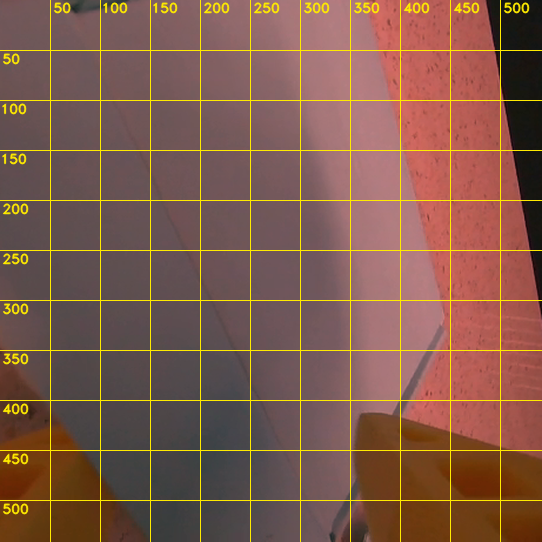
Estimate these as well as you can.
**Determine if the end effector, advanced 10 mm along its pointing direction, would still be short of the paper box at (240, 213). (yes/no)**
Yes.

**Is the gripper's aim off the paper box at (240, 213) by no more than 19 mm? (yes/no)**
No.

